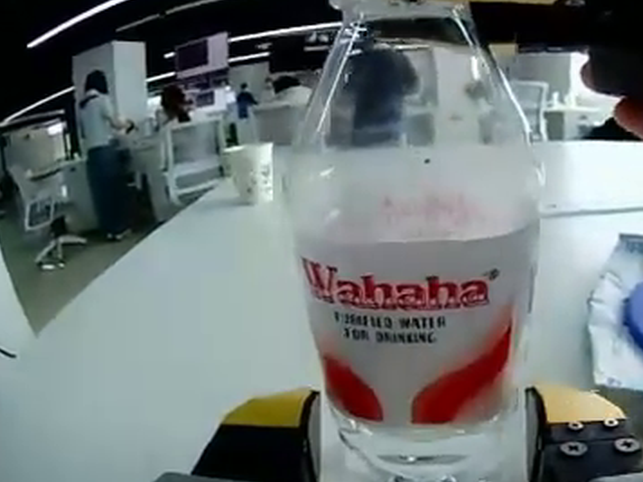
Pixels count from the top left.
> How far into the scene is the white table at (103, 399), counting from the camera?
19.1 cm.
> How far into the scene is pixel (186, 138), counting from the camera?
254.2 cm.
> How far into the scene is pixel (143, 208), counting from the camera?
320.2 cm.
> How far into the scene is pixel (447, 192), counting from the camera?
6.1 cm.
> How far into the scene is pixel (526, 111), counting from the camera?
280.6 cm.
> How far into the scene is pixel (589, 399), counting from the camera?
7.8 cm.
